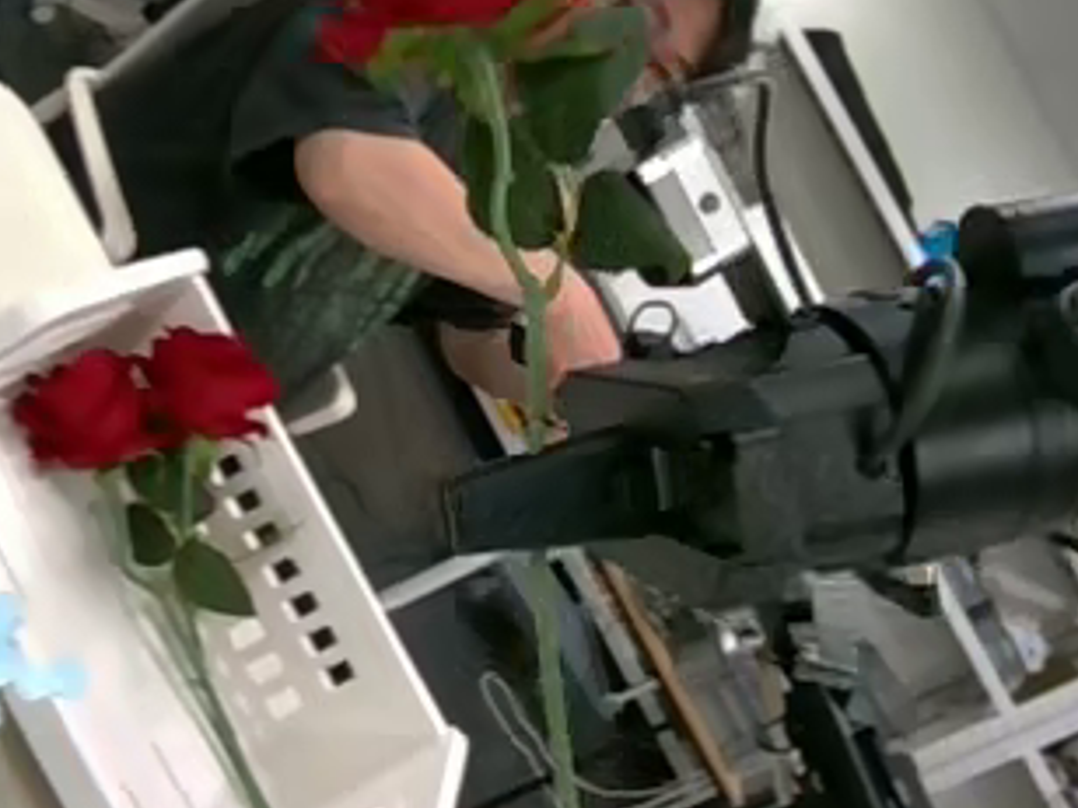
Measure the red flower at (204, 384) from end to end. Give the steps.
Real size ≈ 7.7 cm
Edges: (147, 390), (272, 377)
Size in the image = √((272 - 147)² + (390 - 377)²) = 126 px
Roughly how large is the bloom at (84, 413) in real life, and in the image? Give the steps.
Real size ≈ 6.7 cm
Edges: (27, 433), (143, 394)
Size in the image = √((143 - 27)² + (433 - 394)²) = 122 px
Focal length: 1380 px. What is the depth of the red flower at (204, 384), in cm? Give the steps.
Depth = focal length × real size / size in the image = 1380 × 7.7 / 126 = 84.3 cm
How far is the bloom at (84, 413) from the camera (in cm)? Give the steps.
Depth = focal length × real size / size in the image = 1380 × 6.7 / 122 = 75.8 cm
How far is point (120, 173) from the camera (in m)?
1.364
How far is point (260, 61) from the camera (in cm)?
132.0
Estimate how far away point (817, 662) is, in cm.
126.0
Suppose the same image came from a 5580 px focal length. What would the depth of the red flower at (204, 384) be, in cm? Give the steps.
Depth = focal length × real size / size in the image = 5580 × 7.7 / 126 = 341.0 cm
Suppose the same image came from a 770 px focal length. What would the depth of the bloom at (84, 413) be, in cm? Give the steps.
Depth = focal length × real size / size in the image = 770 × 6.7 / 122 = 42.3 cm
